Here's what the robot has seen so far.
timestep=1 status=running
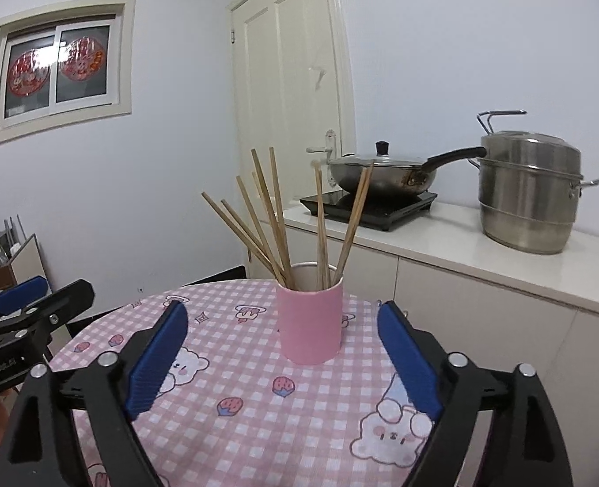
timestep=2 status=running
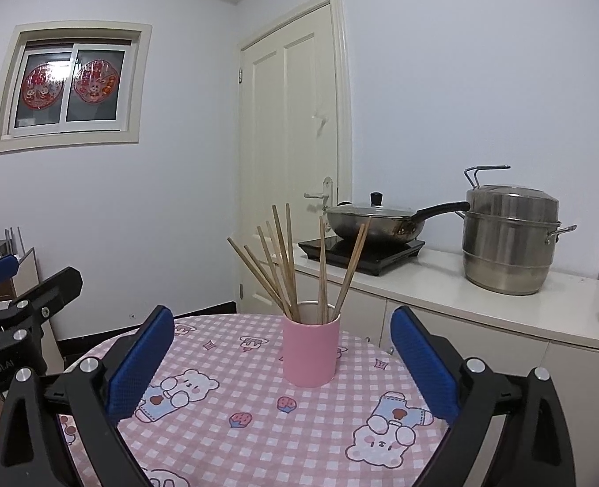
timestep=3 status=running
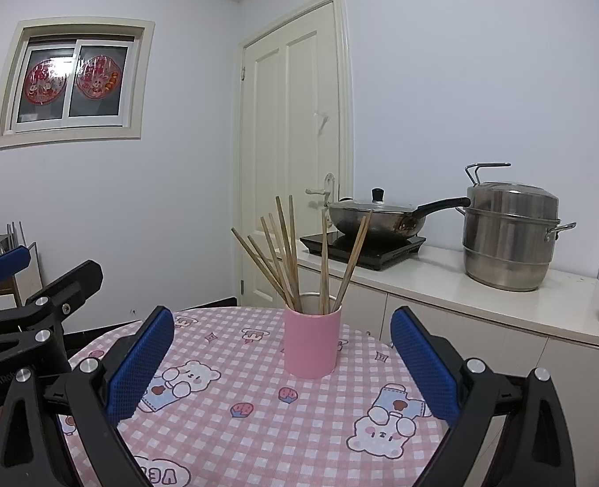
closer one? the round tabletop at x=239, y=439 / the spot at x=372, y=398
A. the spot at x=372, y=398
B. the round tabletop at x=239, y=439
B. the round tabletop at x=239, y=439
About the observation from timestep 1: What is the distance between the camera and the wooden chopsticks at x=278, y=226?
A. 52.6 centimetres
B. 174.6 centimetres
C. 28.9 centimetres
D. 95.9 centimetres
C. 28.9 centimetres
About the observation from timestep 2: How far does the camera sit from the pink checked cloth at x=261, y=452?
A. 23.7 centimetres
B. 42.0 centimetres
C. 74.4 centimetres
A. 23.7 centimetres
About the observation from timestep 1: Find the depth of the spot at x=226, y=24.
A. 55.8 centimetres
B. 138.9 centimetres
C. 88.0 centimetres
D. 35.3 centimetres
B. 138.9 centimetres
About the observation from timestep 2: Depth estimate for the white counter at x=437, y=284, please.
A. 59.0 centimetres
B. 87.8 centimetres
A. 59.0 centimetres
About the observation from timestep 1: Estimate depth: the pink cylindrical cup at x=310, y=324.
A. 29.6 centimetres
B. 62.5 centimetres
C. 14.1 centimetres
A. 29.6 centimetres
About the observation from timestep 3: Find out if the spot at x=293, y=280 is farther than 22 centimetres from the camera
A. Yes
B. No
A. Yes
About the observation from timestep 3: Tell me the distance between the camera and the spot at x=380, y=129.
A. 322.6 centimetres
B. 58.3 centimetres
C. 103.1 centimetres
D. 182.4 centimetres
C. 103.1 centimetres
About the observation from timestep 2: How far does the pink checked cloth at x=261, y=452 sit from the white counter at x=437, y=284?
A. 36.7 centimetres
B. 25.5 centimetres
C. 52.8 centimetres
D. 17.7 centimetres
C. 52.8 centimetres
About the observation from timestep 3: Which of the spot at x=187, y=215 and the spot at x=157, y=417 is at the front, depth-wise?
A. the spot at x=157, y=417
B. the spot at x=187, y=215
A. the spot at x=157, y=417
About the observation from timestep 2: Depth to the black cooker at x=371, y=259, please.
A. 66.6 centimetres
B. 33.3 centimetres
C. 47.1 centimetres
A. 66.6 centimetres
